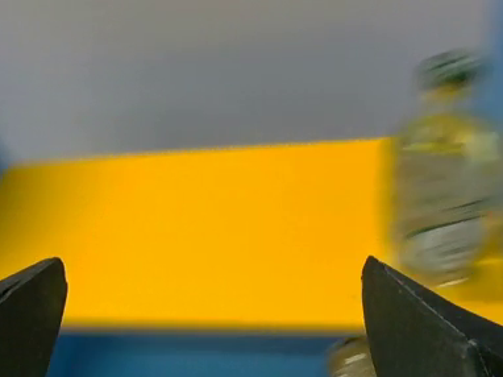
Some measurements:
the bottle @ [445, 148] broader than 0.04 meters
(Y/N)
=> Y
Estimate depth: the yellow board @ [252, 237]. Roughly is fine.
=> I'd say 43 centimeters.
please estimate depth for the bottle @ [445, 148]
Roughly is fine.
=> Around 29 centimeters.
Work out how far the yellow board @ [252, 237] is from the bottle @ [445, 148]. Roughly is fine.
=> Best guess: 19 centimeters.
